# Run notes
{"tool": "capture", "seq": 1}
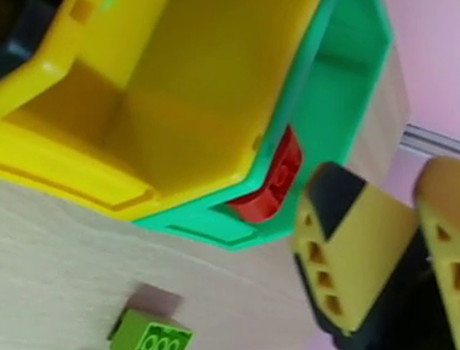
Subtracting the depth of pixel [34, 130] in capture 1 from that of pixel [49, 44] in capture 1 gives -4.9 cm.
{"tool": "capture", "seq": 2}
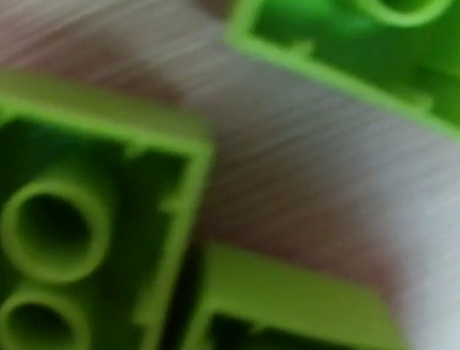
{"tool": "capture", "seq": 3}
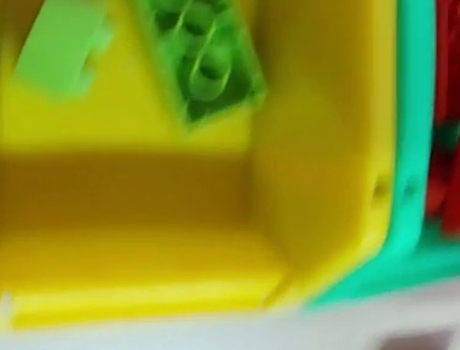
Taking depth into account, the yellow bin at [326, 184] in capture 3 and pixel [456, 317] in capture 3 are 18.3 cm apart.
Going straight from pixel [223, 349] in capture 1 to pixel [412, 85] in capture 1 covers 44.7 cm.
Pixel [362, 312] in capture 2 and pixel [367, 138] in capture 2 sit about 2.8 cm from each other.
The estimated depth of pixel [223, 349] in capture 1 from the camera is 47.1 cm.
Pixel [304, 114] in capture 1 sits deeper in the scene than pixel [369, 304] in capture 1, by 14.6 cm.
